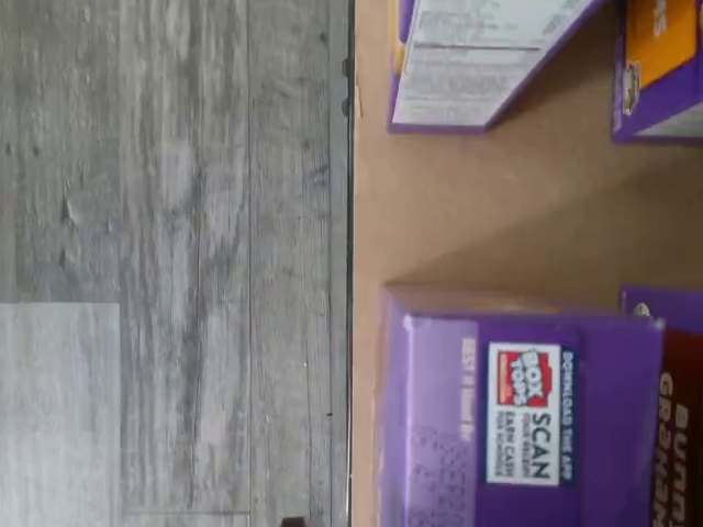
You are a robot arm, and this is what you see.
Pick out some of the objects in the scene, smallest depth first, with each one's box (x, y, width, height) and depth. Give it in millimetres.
purple cardboard box: [377, 287, 286, 240], 120 mm
purple cardboard box: [389, 0, 215, 133], 209 mm
purple cardboard box: [613, 0, 90, 142], 265 mm

